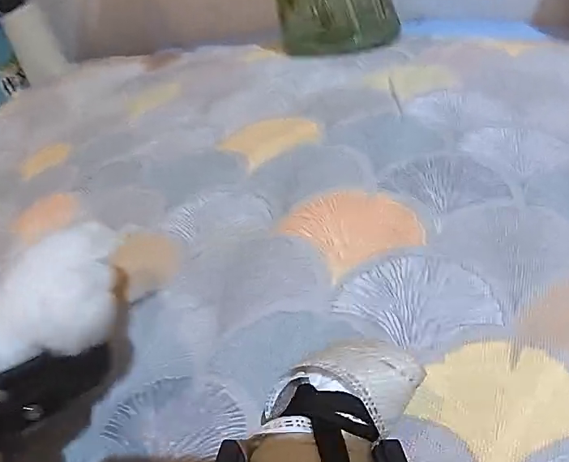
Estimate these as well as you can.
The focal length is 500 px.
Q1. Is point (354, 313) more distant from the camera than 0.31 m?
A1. no

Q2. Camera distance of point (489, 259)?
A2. 0.173 m

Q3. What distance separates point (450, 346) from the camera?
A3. 0.150 m

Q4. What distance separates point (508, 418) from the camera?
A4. 0.126 m

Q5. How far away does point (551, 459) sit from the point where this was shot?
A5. 0.112 m

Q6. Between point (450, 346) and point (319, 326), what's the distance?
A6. 0.045 m

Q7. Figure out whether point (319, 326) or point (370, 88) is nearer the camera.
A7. point (319, 326)

